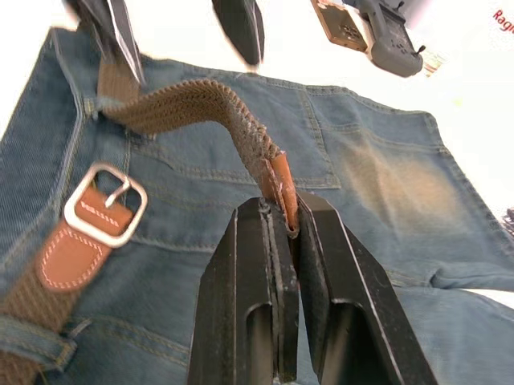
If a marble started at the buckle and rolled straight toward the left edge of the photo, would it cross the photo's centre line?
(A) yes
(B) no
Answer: (B)
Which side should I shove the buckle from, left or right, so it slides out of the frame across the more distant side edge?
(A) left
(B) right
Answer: (A)
